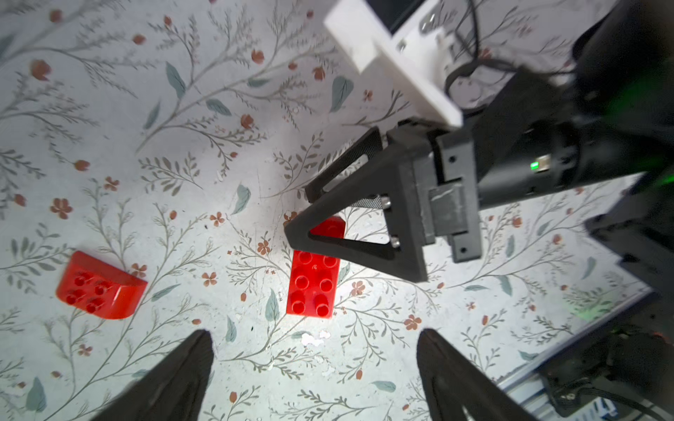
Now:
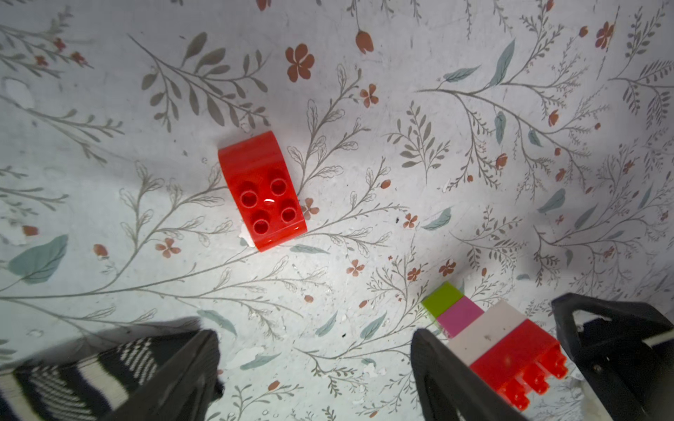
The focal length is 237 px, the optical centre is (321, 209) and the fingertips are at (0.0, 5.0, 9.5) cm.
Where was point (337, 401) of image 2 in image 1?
[305, 381]
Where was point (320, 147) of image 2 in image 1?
[112, 234]
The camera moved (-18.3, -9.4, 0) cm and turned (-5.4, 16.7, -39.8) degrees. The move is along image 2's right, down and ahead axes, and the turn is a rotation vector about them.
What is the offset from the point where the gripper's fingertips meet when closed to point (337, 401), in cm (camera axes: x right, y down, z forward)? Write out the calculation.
In image 1: (305, 381)
Lens distortion: small
Without the rotation = (305, 381) rotated by (5.4, -16.7, 39.8) degrees = (130, 294)
Parallax in x = 130 - 337 = -207 px
Pixels from centre = 130 - 321 = -191 px
Depth = (focal length · move right - pixels from centre · move ahead) / parallax = (237 · (-18.3) - (-191) · 0) / (-207) = (-4337.1 - 0) / (-207) = -4337.1 / (-207) = 21.0 cm
Right of the camera ≈ 1.5 cm
Down from the camera ≈ 16.0 cm
Offset = (right, down, depth) - fingertips = (1.5, 16.0, 21.0) - (0.0, 5.0, 9.5) = (1.5, 11.0, 11.5) cm
Would the fingertips close on that exact spot? no
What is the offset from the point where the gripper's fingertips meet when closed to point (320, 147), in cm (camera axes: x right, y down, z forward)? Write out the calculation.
In image 1: (112, 234)
Lens distortion: small
Without the rotation = (112, 234) rotated by (5.4, -16.7, 39.8) degrees = (-2, -11)
Parallax in x = -2 - 320 = -322 px
Pixels from centre = -2 - 321 = -323 px
Depth = (focal length · move right - pixels from centre · move ahead) / parallax = (237 · (-18.3) - (-323) · 0) / (-322) = (-4337.1 - 0) / (-322) = -4337.1 / (-322) = 13.5 cm
Right of the camera ≈ -0.1 cm
Down from the camera ≈ -3.3 cm
Offset = (right, down, depth) - fingertips = (-0.1, -3.3, 13.5) - (0.0, 5.0, 9.5) = (-0.1, -8.3, 4.0) cm
Would the fingertips close on that exact spot? no
